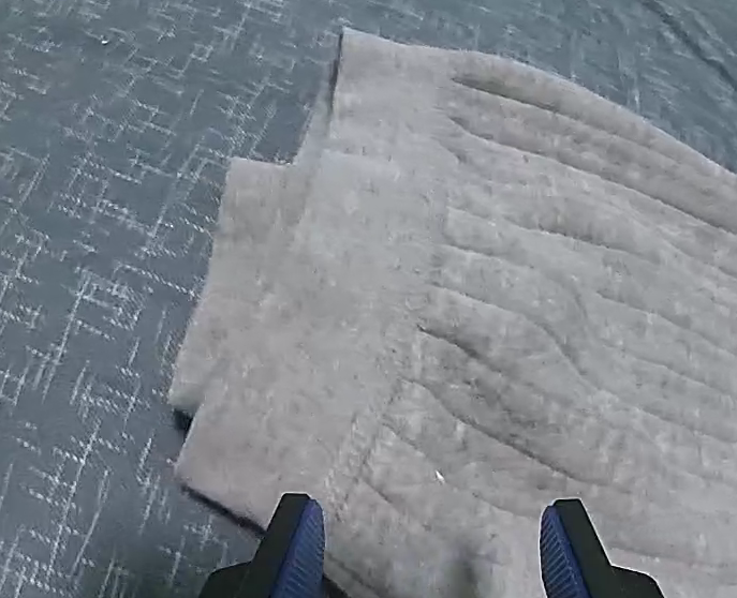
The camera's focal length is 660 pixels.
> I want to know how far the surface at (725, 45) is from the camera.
Roughly 35.6 cm
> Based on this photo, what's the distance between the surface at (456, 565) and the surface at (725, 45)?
Roughly 35.5 cm
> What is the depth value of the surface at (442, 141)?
Roughly 24.2 cm
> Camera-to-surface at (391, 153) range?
Roughly 23.3 cm
